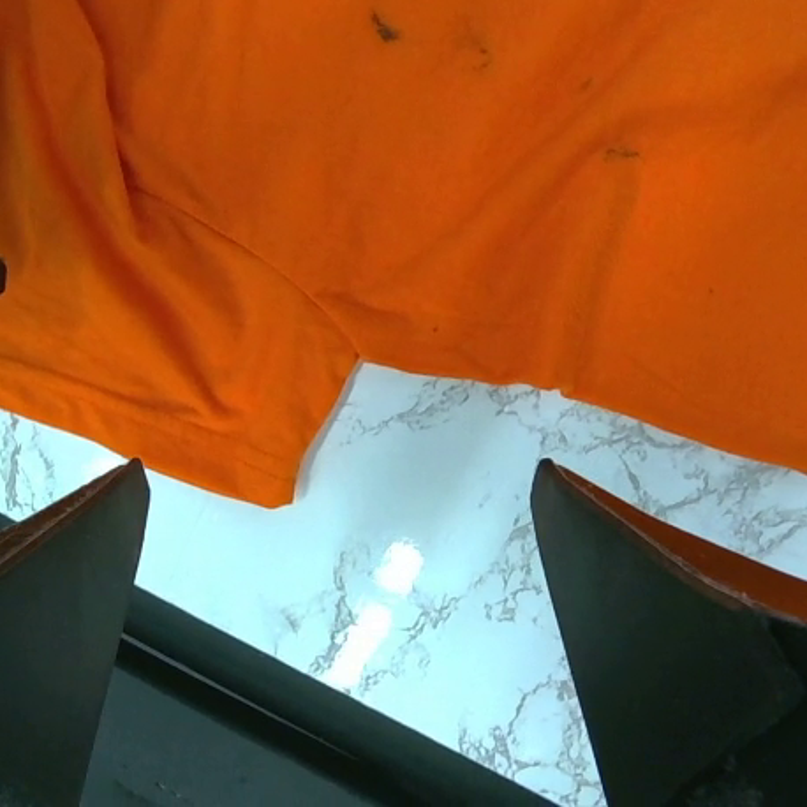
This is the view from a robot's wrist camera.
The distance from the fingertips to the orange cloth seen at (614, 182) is 162 mm.
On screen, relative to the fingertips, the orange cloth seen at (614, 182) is higher.
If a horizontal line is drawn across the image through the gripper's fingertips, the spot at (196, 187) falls above it.
